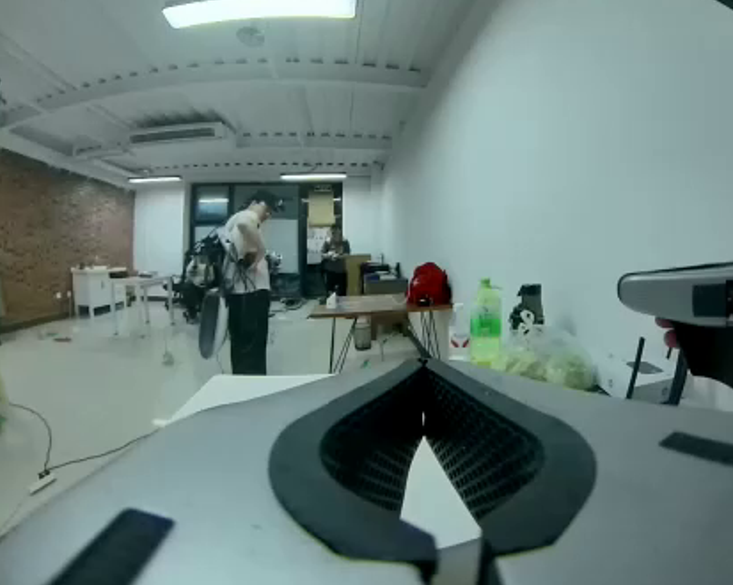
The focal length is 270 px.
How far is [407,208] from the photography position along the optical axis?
10.315 ft

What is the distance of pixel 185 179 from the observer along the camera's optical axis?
4.248 metres

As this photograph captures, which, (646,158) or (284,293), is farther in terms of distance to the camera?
(284,293)

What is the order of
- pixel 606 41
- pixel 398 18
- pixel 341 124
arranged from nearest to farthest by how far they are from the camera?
pixel 606 41 < pixel 398 18 < pixel 341 124

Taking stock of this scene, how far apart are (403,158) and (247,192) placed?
2.926 metres

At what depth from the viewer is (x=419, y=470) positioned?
1.494ft

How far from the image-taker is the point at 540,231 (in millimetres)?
916

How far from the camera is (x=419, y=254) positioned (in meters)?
2.716

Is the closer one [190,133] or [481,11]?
[481,11]

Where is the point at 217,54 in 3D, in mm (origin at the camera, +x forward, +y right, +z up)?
(1761, -1493, 2044)

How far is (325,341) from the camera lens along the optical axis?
342.5 cm

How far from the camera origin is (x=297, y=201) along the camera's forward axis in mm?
4729

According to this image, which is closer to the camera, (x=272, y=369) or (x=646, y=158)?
(x=646, y=158)

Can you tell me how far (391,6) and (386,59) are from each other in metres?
0.654

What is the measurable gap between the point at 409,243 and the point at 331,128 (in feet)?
7.045

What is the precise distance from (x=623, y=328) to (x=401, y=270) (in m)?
2.996

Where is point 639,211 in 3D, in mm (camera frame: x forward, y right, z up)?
(474, 729, 182)

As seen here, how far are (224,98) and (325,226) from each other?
260.0cm

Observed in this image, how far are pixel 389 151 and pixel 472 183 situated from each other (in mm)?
3058

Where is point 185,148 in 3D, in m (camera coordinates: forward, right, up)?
(3.609, -2.993, 2.112)

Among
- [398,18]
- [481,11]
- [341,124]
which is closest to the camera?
[481,11]

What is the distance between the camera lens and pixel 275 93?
8.240 feet

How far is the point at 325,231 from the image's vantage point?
4735 millimetres
